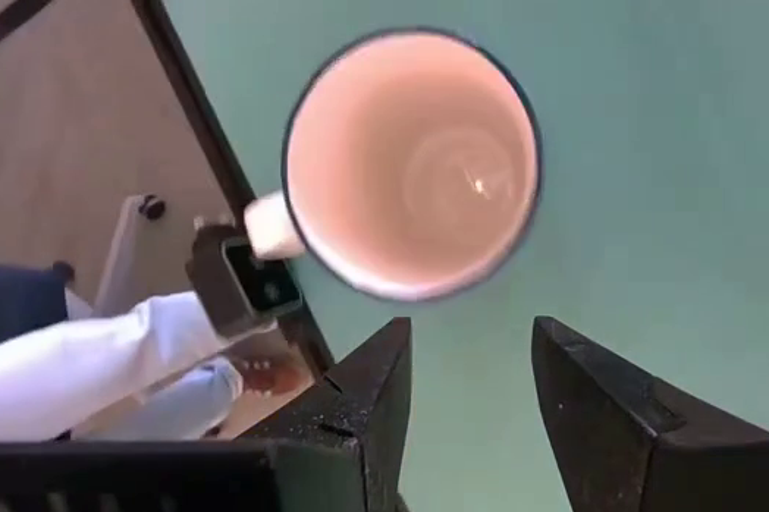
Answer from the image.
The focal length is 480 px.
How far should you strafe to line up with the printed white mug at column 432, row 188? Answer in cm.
left: 1.3 cm

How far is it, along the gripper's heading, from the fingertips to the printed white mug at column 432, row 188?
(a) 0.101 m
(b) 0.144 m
(b) 0.144 m

